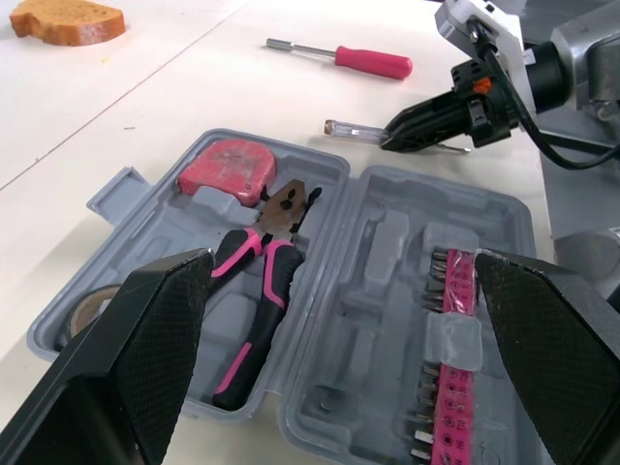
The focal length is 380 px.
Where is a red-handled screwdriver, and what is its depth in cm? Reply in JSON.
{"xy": [394, 67], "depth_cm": 41.5}
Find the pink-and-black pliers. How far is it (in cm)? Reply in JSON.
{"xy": [269, 234], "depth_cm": 23.7}
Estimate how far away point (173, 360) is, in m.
0.075
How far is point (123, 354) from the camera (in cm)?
5.8
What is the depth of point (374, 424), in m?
0.176
